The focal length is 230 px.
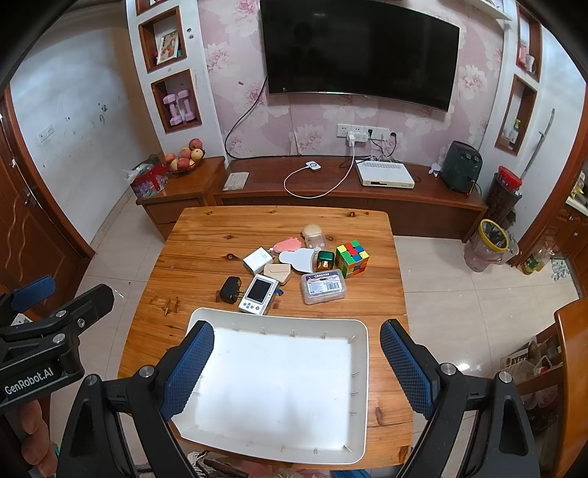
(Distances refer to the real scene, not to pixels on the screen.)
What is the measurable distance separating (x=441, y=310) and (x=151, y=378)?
52.43 inches

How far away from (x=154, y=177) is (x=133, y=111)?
1645 mm

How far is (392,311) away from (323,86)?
112.4cm

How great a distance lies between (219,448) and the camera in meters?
0.230

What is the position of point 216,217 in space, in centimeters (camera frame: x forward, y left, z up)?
(62.9, 23.7, 12.3)

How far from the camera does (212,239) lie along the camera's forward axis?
1.893 ft

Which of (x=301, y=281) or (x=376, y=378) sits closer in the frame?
(x=376, y=378)

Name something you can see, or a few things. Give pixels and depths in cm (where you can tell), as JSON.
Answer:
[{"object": "television", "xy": [360, 55]}, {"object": "smooth white rectangular tray", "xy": [362, 353], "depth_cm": 33.9}]

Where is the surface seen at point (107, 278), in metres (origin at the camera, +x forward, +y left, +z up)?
(1.287, 1.457, -0.142)

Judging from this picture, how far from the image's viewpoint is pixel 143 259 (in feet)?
4.481

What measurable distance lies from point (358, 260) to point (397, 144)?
45.97 inches

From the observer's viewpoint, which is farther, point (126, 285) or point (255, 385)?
point (126, 285)

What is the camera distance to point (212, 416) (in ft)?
1.062

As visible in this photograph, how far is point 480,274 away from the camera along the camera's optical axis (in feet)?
3.806

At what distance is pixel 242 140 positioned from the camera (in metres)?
1.275

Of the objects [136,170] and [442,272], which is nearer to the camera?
[136,170]

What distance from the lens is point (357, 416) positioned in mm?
289

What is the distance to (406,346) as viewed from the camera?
86 mm
